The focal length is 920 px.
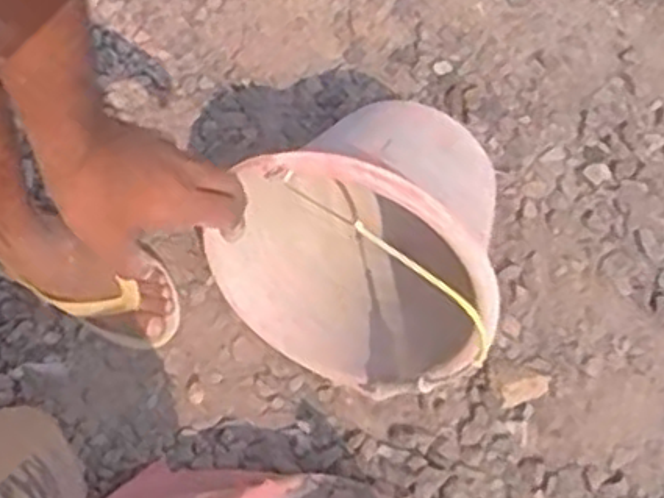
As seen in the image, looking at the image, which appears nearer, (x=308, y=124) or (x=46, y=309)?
(x=46, y=309)

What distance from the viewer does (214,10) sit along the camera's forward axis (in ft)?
3.982

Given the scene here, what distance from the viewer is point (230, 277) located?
982 millimetres

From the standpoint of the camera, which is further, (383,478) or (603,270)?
(603,270)

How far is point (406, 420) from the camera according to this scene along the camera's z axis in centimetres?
100.8

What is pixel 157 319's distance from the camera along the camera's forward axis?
3.214 feet

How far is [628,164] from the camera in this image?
118.6 centimetres

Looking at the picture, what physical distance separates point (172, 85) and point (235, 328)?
1.076ft

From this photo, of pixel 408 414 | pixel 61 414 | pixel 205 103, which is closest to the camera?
pixel 61 414

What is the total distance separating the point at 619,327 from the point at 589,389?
3.33 inches

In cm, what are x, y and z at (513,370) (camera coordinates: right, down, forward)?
(19.7, 13.3, 104.1)

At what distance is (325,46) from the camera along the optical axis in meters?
1.215

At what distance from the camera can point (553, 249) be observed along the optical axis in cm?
112.0

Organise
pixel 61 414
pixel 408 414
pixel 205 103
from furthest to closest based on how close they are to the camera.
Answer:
pixel 205 103, pixel 408 414, pixel 61 414

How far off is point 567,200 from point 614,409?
25.5 cm

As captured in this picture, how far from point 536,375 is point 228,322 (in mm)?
342

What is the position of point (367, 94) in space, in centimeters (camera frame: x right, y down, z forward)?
(4.4, -19.5, 116.9)

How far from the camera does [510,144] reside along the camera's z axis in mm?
1166

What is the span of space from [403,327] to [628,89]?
1.546ft

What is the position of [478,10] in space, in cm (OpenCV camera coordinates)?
(19.8, -32.5, 126.8)

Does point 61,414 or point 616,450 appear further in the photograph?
point 616,450

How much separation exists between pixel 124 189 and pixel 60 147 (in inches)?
1.83

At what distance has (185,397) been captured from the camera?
97.1 cm
